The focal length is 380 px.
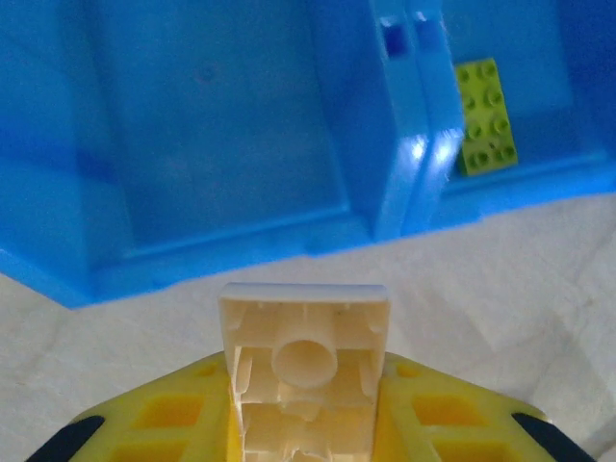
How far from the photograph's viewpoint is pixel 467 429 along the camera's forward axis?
58 millimetres

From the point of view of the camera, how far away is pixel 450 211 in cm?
17.4

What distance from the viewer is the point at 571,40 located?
0.734ft

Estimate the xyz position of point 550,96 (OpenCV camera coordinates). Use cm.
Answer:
(15.2, -8.3, 22.9)

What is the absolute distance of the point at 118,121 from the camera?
0.709 feet

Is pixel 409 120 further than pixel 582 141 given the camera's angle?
No

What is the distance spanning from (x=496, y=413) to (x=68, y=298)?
16.0cm

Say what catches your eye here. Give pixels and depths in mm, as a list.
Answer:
- cream lego [306,357]: 75 mm

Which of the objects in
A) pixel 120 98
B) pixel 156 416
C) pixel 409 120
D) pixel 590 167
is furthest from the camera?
pixel 120 98

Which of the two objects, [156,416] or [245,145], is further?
[245,145]

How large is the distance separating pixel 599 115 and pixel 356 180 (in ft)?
0.508

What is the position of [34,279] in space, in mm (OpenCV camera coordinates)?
(-99, 18, 139)

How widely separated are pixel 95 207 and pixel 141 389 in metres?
0.141

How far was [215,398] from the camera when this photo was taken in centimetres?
6.8

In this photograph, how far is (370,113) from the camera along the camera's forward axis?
0.449ft

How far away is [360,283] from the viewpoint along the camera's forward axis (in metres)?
0.230

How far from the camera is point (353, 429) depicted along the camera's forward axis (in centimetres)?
7.9

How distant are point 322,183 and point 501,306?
0.136 meters
